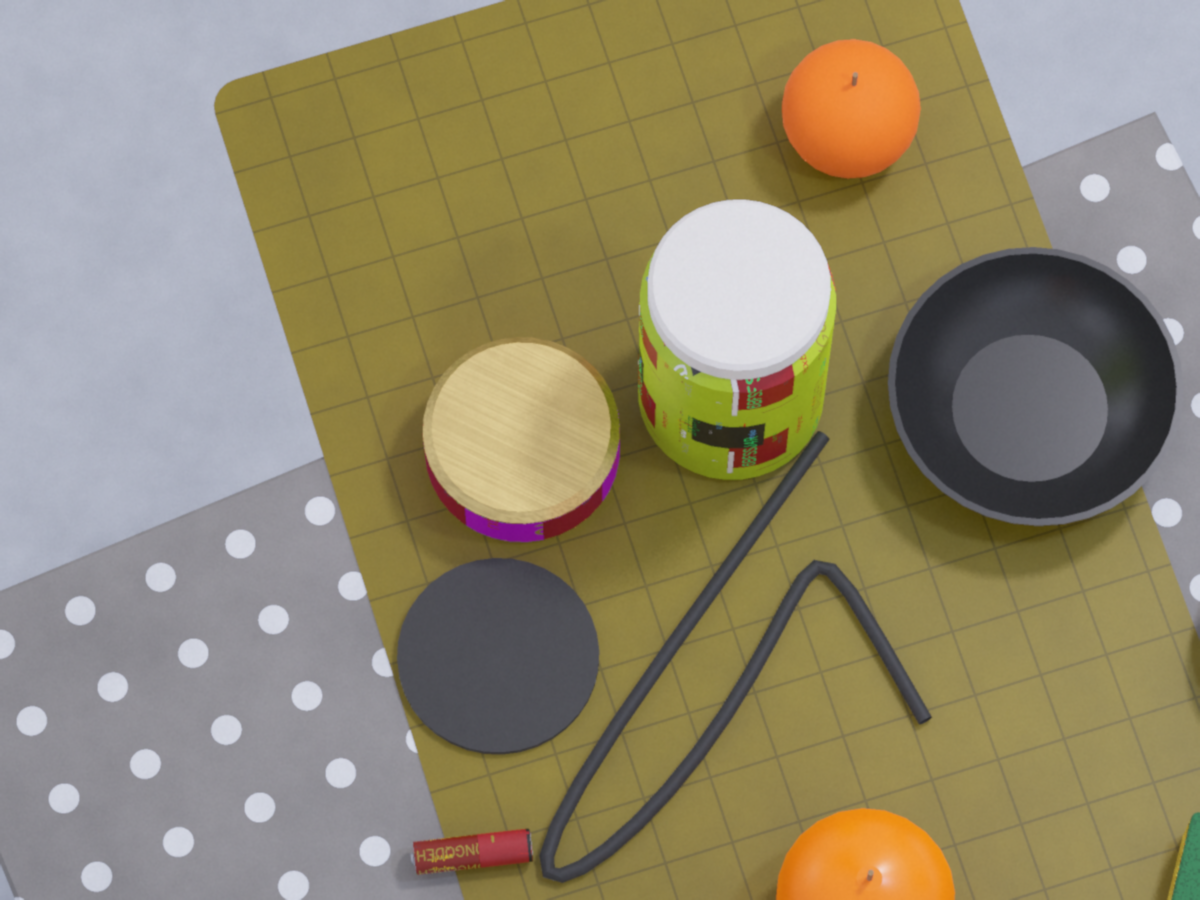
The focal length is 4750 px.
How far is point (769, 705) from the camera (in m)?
2.041
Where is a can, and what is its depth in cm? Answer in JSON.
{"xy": [521, 439], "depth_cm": 204.3}
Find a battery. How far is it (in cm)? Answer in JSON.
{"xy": [472, 851], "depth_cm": 200.6}
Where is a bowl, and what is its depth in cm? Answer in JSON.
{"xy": [1035, 386], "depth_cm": 208.4}
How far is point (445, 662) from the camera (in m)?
2.043
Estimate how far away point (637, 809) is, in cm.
202.7
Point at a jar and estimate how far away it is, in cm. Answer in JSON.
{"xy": [735, 339], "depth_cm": 194.6}
